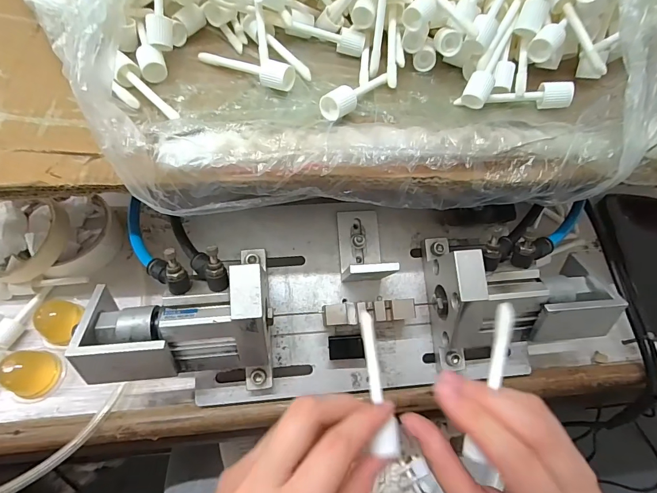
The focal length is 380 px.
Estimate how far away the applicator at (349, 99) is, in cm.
27.7
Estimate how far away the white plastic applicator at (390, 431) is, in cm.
22.7
